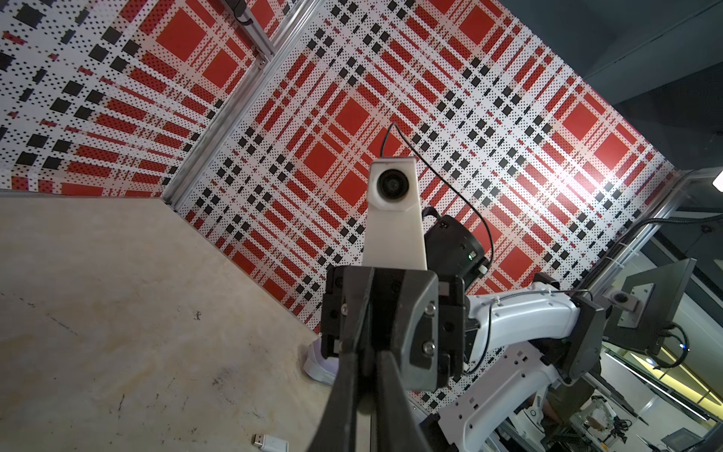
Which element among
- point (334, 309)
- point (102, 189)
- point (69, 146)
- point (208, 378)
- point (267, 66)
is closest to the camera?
point (334, 309)

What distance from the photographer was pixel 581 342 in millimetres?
368

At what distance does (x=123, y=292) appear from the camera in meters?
0.39

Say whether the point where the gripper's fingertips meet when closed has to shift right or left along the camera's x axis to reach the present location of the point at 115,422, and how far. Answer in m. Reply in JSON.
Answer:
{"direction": "left", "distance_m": 0.268}

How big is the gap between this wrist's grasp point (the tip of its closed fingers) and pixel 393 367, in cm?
1.5

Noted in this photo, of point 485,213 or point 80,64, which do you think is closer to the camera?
point 80,64

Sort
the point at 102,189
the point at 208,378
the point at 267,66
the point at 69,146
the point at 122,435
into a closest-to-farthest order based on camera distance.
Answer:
the point at 122,435 → the point at 208,378 → the point at 69,146 → the point at 102,189 → the point at 267,66

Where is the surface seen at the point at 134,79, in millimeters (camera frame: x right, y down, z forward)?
(-424, -247, 466)

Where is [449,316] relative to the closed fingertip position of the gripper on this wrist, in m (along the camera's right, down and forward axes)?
(0.059, 0.011, 0.084)

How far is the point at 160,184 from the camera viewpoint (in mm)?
658

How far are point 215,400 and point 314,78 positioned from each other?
69.6 cm

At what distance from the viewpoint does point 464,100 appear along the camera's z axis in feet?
2.24

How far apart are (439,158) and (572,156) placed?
35.1 centimetres

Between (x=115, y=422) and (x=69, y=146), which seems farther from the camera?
(x=69, y=146)

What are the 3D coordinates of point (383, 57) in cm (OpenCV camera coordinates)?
(4.7, -41.7, 68.3)

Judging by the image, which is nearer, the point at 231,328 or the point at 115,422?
the point at 115,422

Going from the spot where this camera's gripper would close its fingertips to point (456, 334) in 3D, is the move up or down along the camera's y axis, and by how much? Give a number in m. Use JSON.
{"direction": "down", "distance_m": 0.022}

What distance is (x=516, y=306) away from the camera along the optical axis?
0.35m

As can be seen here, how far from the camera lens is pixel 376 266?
0.19 m

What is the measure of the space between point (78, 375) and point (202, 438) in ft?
0.50

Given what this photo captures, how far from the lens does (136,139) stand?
0.54 meters

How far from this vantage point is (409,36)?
67.4 centimetres

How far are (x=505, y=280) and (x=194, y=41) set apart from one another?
90.2 centimetres

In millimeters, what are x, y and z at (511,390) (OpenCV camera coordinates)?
(224, 241, 390)

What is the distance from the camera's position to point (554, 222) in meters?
0.69

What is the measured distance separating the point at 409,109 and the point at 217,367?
2.235 feet

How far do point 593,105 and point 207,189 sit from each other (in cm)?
107.3
